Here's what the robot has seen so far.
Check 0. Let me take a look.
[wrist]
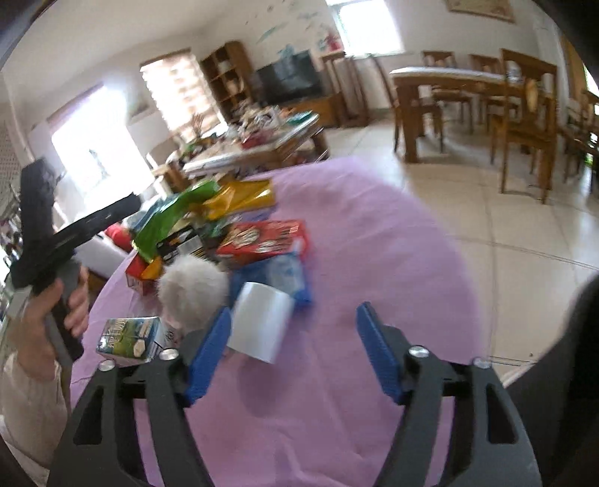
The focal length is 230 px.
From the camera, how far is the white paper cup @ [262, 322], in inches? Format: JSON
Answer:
{"estimate_in": 6.1}
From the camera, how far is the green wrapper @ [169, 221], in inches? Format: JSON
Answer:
{"estimate_in": 12.1}
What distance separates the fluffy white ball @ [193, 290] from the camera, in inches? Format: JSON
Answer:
{"estimate_in": 8.3}
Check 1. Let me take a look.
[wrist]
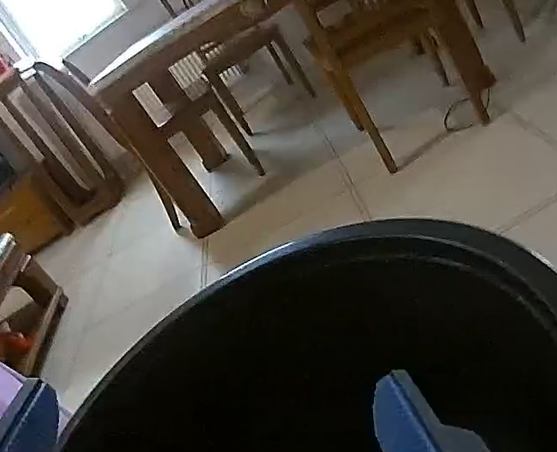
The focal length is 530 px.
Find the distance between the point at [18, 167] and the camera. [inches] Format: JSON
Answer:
{"estimate_in": 131.6}
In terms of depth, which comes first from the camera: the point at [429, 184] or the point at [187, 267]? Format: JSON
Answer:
{"estimate": "point at [429, 184]"}
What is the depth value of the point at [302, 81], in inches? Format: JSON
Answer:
{"estimate_in": 114.6}
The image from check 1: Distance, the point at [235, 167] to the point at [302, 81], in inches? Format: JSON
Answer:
{"estimate_in": 26.7}
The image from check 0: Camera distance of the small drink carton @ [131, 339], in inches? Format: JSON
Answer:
{"estimate_in": 7.5}
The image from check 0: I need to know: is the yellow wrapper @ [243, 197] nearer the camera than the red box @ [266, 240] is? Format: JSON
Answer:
{"estimate": false}
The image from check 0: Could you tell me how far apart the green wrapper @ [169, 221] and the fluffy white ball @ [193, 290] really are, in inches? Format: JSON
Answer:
{"estimate_in": 6.1}
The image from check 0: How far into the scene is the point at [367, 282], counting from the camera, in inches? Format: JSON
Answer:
{"estimate_in": 7.2}
